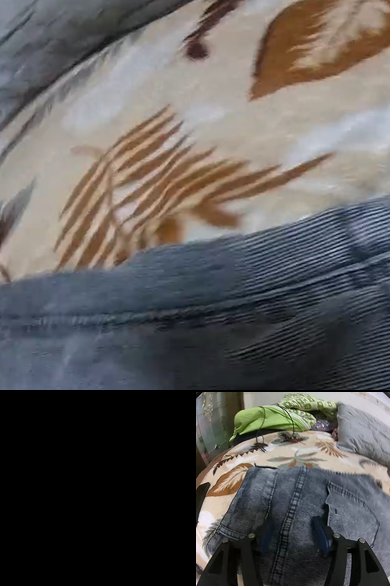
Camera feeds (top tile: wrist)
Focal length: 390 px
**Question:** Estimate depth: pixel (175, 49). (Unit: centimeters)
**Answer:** Estimated at 31.3 centimeters.

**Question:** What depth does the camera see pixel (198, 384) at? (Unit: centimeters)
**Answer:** 12.0 centimeters or so.

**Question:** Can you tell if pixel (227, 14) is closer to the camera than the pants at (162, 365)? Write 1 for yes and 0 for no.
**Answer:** 0

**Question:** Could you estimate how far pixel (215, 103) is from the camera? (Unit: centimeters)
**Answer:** Maybe 23.6 centimeters.

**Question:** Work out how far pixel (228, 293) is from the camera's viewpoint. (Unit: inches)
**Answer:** Depth: 4.9 inches.

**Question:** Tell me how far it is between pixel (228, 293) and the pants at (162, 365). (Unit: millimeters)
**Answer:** Around 38 millimeters.

